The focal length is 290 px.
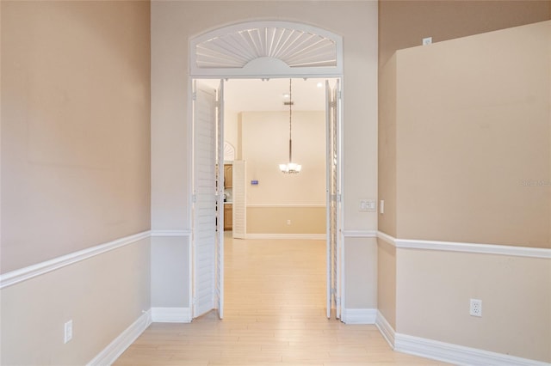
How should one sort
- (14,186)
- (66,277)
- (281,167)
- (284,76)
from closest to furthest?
(14,186)
(66,277)
(284,76)
(281,167)

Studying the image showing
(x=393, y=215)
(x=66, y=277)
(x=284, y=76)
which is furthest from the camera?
(x=284, y=76)

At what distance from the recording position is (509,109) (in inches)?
84.4

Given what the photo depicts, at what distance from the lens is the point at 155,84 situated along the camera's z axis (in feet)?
9.87

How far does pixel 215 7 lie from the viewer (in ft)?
9.84

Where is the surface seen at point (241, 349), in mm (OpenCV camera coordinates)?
(-294, 1440, 2512)

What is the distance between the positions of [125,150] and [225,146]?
5.60 metres

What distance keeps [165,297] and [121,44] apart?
2438 millimetres

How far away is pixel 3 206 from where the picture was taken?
4.64ft

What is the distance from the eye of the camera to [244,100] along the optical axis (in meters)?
7.15

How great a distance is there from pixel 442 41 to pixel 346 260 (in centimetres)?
217

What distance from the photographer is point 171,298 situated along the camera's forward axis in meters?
3.00

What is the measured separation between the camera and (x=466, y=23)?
2611 mm

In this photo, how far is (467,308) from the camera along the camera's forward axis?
2271mm

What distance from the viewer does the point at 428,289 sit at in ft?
7.84

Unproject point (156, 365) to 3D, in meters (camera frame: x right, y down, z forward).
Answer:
(-0.93, 1.43, 2.28)

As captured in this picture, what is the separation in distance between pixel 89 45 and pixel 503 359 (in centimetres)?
378

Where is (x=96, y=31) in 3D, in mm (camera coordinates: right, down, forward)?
(-1317, -1120, 2143)

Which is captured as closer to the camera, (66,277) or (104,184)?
(66,277)

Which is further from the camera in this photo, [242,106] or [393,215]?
[242,106]

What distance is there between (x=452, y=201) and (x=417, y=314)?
3.25 feet

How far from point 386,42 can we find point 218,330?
328 centimetres

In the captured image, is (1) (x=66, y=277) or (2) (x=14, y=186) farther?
(1) (x=66, y=277)
